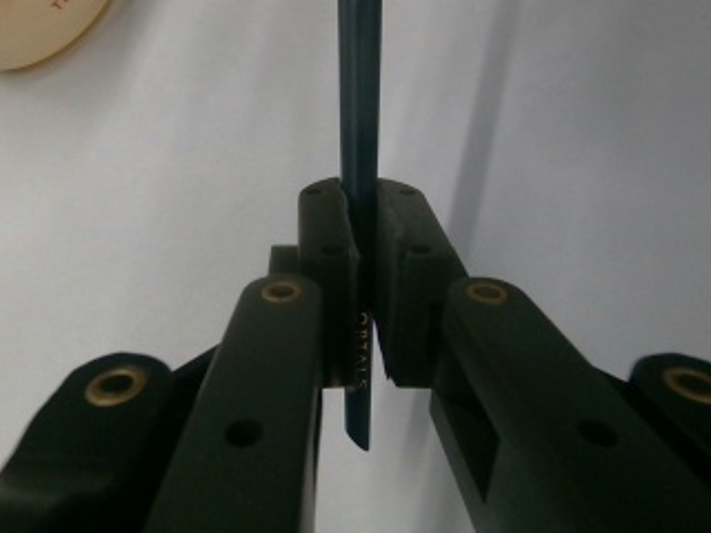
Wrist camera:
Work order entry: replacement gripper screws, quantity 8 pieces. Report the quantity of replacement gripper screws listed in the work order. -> The work order lists 8 pieces.
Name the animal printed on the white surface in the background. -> No animal; the surface is plain.
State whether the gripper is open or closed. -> Closed on a thin object.
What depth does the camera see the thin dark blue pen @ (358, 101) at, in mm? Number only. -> 83
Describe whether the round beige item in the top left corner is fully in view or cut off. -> The round beige item is cut off by the edge of the photo.
